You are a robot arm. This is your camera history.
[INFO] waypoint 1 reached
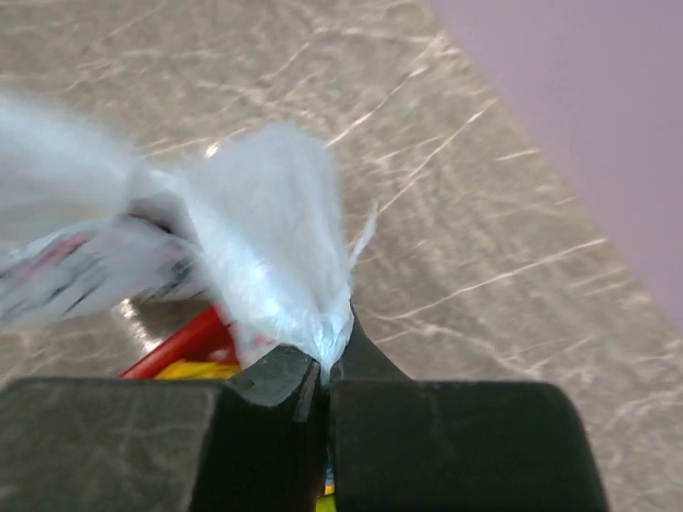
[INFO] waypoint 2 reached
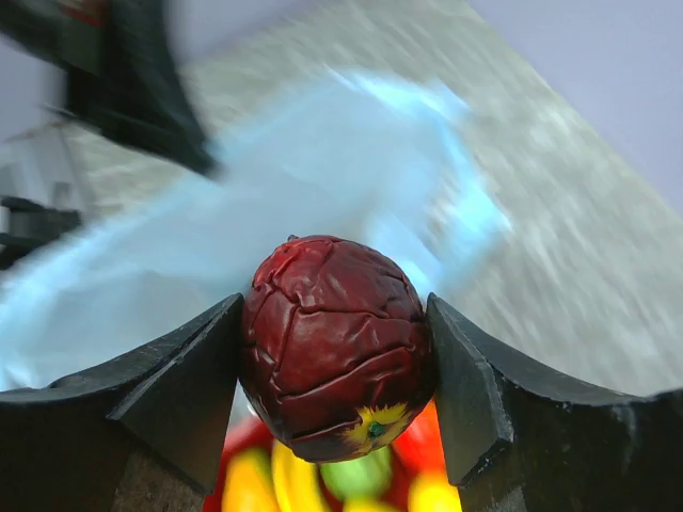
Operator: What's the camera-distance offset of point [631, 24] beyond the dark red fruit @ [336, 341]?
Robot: 0.373 meters.
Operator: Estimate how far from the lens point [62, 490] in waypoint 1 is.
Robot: 0.029 meters.
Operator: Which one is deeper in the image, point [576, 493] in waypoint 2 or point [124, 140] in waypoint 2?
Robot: Point [124, 140] in waypoint 2.
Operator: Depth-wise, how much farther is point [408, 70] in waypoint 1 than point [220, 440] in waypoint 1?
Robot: 0.542 meters.
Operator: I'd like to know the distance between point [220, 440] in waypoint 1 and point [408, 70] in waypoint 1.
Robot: 0.611 meters.
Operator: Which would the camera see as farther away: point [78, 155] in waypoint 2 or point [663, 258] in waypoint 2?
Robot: Point [78, 155] in waypoint 2.
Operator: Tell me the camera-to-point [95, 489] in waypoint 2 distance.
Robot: 0.065 meters.
